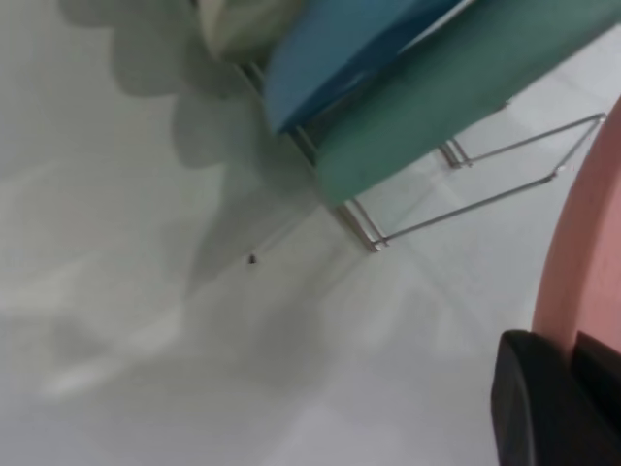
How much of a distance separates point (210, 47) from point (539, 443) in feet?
0.607

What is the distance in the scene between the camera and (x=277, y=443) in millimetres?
271

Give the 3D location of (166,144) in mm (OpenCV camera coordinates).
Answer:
(-68, -43, 267)

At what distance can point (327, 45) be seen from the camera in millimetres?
178

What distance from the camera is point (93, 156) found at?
0.820 feet

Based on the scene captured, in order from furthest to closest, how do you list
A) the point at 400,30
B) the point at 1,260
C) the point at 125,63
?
the point at 125,63
the point at 1,260
the point at 400,30

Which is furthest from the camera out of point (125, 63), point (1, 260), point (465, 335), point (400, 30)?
point (465, 335)

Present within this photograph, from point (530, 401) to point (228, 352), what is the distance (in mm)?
183

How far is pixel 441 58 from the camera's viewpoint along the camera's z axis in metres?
0.168

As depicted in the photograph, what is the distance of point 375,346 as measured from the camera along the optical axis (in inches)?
12.16

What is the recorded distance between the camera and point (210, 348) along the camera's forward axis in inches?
10.31

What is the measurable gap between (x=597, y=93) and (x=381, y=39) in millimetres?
347

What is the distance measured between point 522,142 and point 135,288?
27.3 cm

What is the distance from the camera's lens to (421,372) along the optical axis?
12.68 inches

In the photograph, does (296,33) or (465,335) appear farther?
(465,335)

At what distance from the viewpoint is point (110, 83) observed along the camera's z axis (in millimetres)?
259

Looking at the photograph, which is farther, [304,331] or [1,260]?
[304,331]

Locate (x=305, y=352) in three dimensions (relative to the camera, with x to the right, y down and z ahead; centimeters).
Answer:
(-0.6, 5.4, 28.6)

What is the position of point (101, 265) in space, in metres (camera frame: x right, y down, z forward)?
(-0.088, 0.010, 0.244)

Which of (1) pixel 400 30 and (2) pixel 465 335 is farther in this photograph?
(2) pixel 465 335

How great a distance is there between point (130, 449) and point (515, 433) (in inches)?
7.03

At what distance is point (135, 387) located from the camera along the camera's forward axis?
9.55 inches

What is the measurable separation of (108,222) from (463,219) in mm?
206
